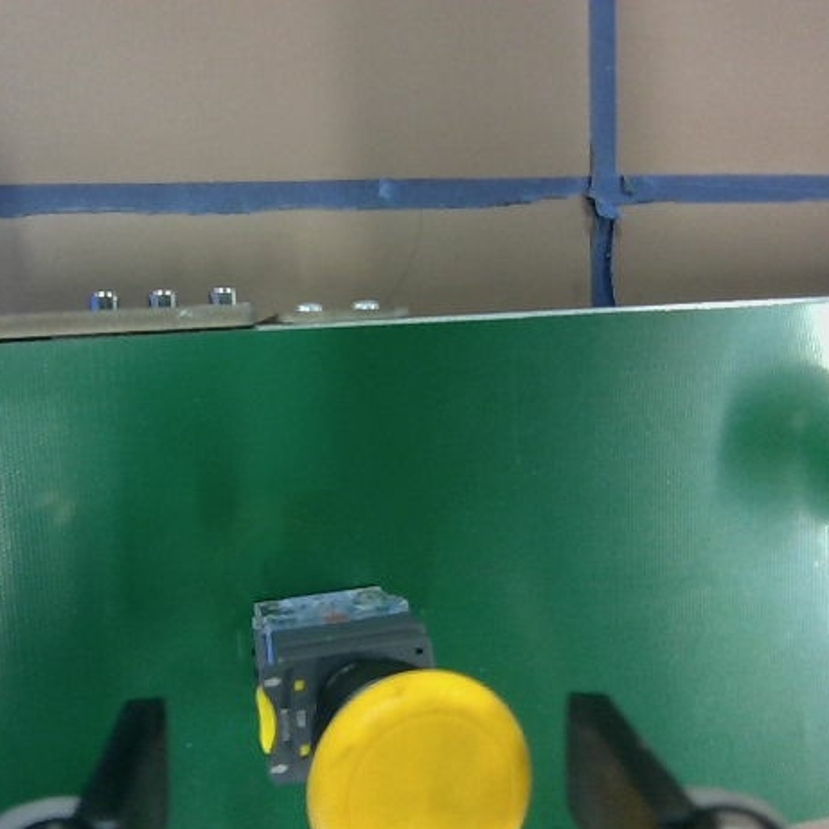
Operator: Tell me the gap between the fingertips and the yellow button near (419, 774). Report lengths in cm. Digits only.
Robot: 2.0
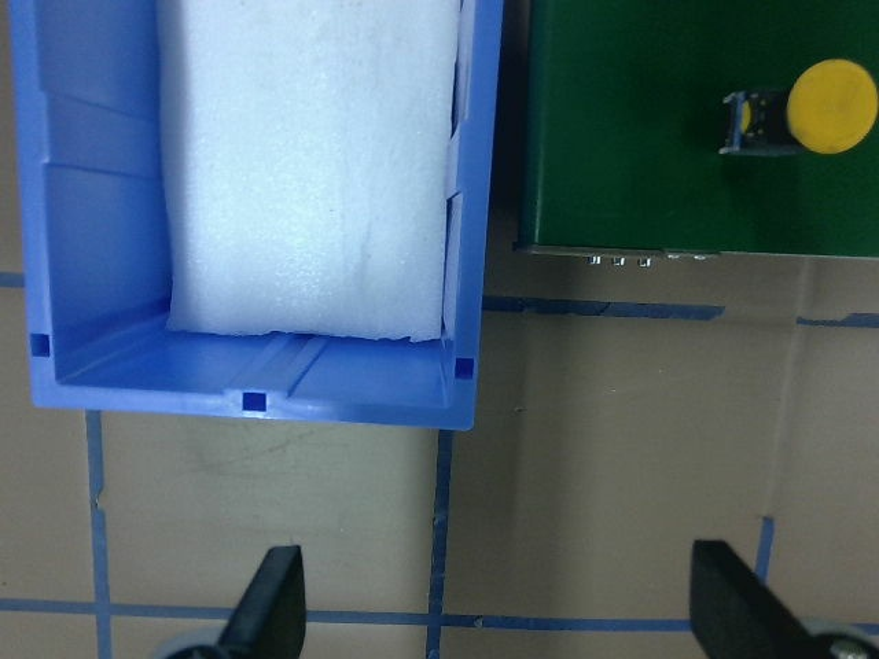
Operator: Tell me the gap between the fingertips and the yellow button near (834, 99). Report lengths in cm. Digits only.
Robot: 25.1
